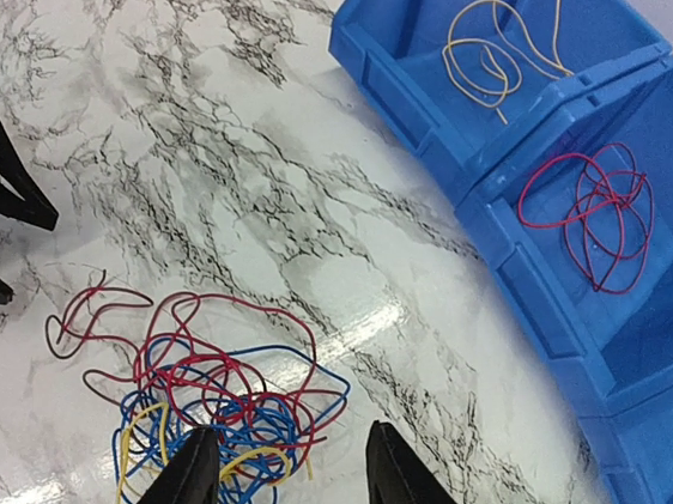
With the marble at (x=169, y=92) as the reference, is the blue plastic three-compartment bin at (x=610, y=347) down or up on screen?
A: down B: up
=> A
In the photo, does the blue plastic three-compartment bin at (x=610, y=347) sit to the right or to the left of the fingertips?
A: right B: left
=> A
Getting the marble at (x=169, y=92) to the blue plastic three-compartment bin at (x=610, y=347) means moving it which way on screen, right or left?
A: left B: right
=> B
